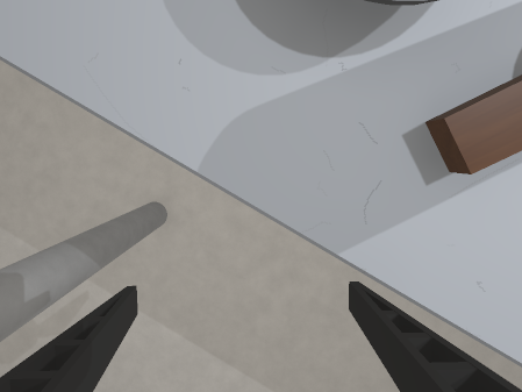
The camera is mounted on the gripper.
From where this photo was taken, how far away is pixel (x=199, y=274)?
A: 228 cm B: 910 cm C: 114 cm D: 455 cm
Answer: C
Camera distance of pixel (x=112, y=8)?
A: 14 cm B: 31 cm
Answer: A
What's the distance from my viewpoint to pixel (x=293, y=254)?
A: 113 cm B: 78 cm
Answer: A
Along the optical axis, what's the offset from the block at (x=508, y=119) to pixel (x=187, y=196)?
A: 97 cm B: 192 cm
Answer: A
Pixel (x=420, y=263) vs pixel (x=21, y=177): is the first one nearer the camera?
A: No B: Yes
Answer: B
